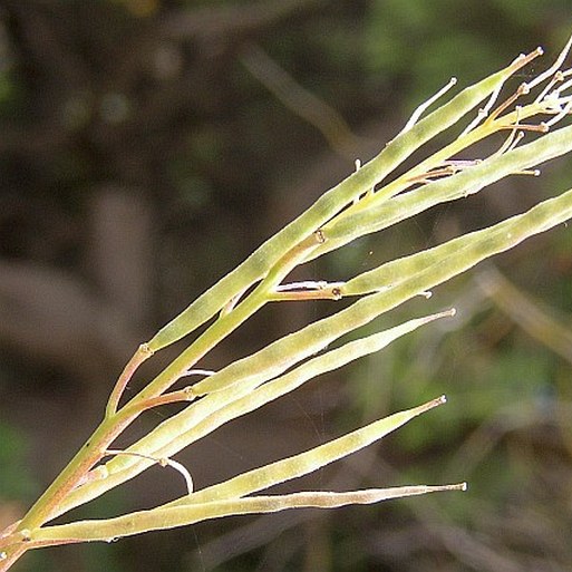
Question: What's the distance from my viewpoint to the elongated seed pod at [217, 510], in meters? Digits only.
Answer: 0.169

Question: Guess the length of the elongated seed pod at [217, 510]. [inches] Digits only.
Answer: 1.7

